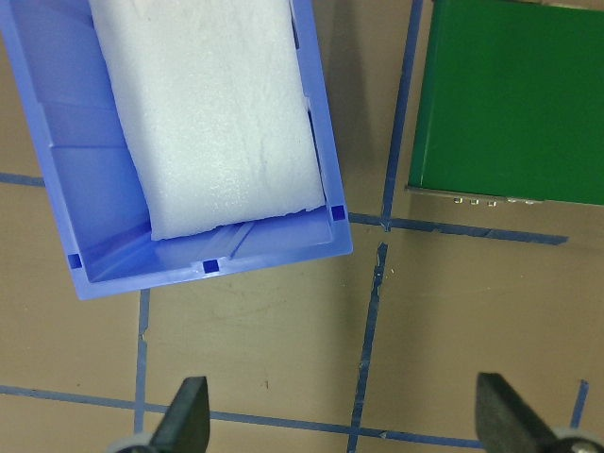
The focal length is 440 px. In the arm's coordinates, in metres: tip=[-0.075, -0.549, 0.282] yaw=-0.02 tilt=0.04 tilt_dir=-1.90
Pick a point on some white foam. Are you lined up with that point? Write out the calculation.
White foam: pixel (204, 73)
Where the gripper would land: (321, 242)
Error right in the image ~ -0.101 m
Error up in the image ~ 0.163 m
Image right, in the arm's axes = (cos(yaw), sin(yaw)) = (cos(-0.02), sin(-0.02)) = (1.000, -0.020)
Image up, in the arm's axes = (-sin(yaw), cos(yaw)) = (0.020, 1.000)
Move = error right * image right + error up * image up = -0.101 * (1.000, -0.020) + 0.163 * (0.020, 1.000) = (-0.098, 0.165) m
Goal = tip + move = (-0.075, -0.549) + (-0.098, 0.165) = (-0.173, -0.384) m
Length of the move = sqrt((-0.098)**2 + 0.165**2) = 0.192 m
Lined up (within 0.02 m)? 0.192 >= 0.02, so no
